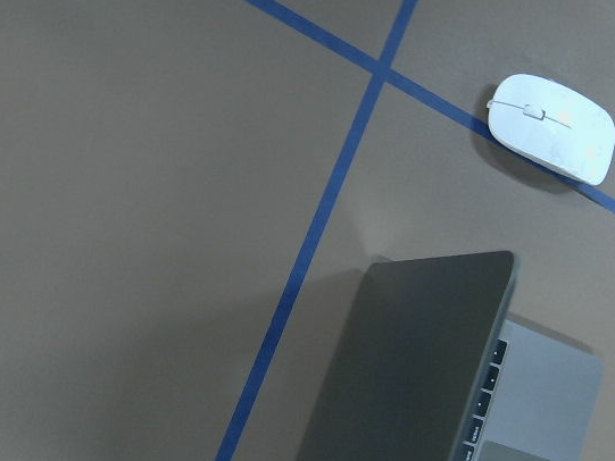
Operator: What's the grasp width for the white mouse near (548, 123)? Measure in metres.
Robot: 0.058
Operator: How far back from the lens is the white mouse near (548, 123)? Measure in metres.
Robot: 0.367
